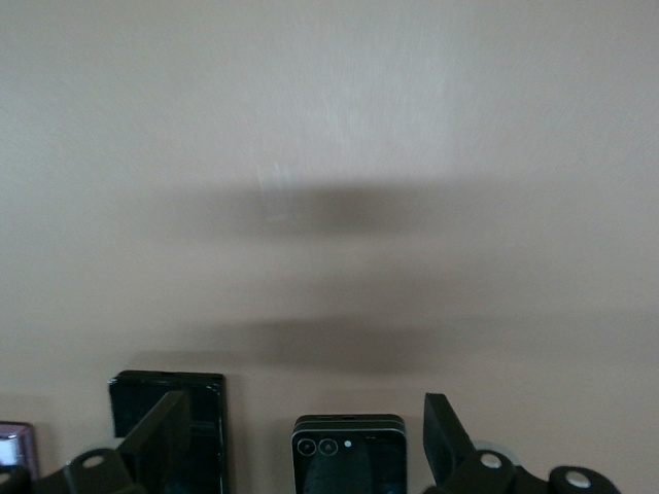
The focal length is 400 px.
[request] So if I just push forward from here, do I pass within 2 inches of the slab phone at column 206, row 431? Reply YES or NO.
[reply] NO.
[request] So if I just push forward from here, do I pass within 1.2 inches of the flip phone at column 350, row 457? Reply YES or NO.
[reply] NO.
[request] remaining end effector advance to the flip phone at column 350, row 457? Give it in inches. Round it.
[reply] About 3 inches.
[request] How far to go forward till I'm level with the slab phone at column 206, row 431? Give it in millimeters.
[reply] About 82 millimeters.
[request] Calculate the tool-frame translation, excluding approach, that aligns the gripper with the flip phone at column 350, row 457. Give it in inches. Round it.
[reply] Right: 1 inch, then down: 3 inches.
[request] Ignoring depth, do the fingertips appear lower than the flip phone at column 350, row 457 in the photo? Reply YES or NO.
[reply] NO.
